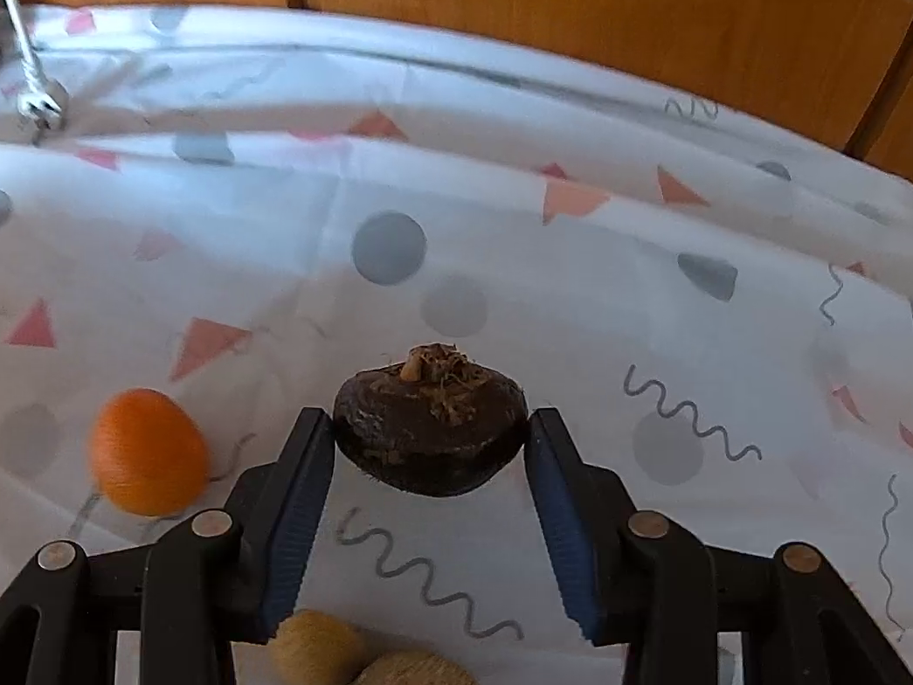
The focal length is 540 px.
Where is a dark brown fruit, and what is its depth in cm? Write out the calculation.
Position in the image: (432, 423)
Edge pixels: (352, 378), (506, 463)
Apparent span = √((506 − 352)² + (463 − 378)²) = 176 px
Real span ≈ 3.7 cm
Distance from the camera = focal length × real span ÷ apparent span = 540 × 3.7 ÷ 176 = 11.4 cm
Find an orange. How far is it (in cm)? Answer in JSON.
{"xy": [150, 467], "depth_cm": 13.2}
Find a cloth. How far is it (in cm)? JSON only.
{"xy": [266, 202], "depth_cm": 22.2}
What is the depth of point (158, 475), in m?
0.133
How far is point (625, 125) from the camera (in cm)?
26.1
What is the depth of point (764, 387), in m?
0.184
